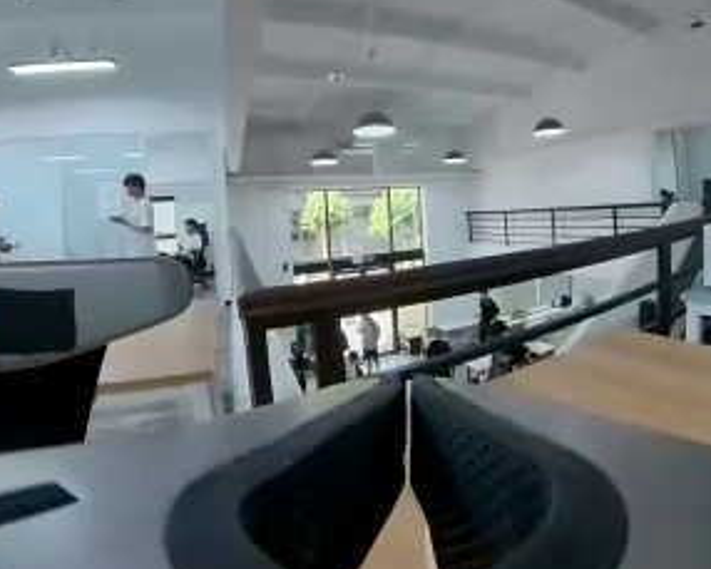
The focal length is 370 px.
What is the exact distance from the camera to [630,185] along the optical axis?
4.412 meters

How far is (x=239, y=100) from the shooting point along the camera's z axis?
2.618m

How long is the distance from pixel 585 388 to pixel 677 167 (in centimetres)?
562.5

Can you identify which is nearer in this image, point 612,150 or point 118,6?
point 118,6

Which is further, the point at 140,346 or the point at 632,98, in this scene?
the point at 632,98

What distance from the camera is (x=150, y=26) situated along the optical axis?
3.319 metres

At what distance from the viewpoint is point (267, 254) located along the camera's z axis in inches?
257.84

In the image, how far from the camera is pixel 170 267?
14.9 centimetres

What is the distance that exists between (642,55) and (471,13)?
2.675 meters

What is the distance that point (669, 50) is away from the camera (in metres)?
3.242

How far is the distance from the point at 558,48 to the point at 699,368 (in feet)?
18.145

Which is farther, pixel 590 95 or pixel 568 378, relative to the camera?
pixel 590 95

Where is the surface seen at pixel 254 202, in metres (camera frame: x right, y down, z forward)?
(-1.745, -1.355, 6.294)

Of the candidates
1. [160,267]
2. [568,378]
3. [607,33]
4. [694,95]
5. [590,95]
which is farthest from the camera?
[590,95]

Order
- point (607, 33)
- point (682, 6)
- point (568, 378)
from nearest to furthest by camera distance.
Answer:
1. point (568, 378)
2. point (682, 6)
3. point (607, 33)

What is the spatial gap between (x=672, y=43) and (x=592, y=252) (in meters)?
5.073

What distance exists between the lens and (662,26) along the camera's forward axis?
3.162 metres

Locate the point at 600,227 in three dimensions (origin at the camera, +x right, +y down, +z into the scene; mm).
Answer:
(3772, -762, 4990)

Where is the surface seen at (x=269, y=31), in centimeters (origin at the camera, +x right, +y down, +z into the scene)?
(-107.8, -281.5, 364.2)

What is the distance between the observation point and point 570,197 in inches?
209.33

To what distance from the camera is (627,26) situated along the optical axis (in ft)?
10.328

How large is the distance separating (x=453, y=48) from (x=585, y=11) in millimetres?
1764

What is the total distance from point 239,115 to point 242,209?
3374mm
